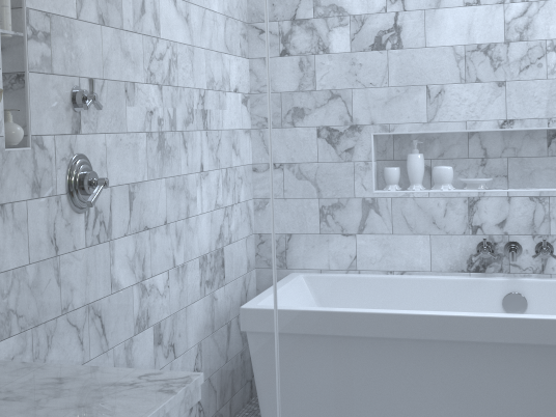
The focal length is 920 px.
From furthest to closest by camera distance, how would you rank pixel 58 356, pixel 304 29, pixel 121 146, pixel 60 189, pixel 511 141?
pixel 304 29
pixel 511 141
pixel 121 146
pixel 60 189
pixel 58 356

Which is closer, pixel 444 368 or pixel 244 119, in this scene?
pixel 444 368

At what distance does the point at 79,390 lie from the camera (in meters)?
1.63

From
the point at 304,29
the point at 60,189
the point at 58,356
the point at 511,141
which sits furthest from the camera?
the point at 304,29

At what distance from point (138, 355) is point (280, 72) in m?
2.40

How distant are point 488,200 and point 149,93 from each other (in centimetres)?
213

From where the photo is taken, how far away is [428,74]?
237 inches

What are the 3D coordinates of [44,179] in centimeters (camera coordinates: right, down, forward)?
(-126, -15, 488)

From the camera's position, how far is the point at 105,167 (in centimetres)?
509

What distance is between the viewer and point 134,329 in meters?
4.86

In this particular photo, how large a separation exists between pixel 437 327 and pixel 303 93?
2.09m

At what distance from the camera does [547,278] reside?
214 inches

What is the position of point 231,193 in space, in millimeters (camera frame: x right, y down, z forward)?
(-297, -97, 5890)

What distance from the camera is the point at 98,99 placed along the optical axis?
523 cm

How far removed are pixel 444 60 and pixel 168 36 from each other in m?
1.78

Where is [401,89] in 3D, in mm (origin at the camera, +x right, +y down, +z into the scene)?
(795, -770, 6040)

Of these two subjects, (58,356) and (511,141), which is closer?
(58,356)

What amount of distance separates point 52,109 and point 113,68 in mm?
503

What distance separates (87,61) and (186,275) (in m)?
1.37

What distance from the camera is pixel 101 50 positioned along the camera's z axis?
17.6 ft

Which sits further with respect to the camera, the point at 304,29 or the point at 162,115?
the point at 304,29

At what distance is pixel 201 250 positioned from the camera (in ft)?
17.9

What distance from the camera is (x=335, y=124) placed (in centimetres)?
610
